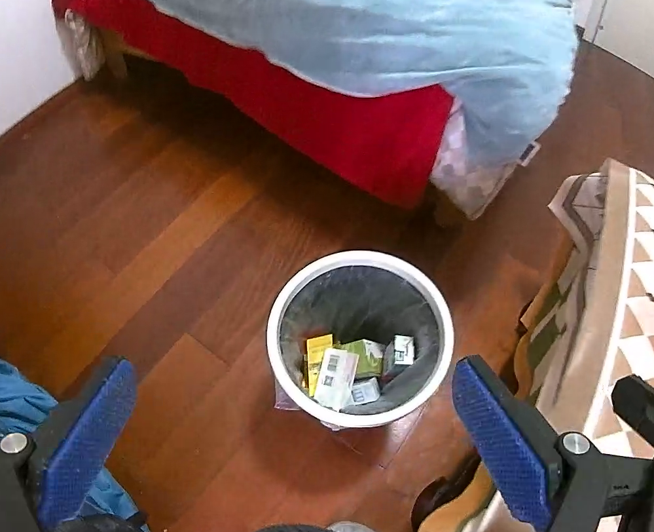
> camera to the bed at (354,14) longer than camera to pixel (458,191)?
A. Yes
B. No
B.
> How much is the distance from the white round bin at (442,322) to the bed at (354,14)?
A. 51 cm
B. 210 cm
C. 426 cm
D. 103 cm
A.
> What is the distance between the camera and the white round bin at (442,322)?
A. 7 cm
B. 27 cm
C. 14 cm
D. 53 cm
D.
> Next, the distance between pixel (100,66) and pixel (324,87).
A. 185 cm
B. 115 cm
B.
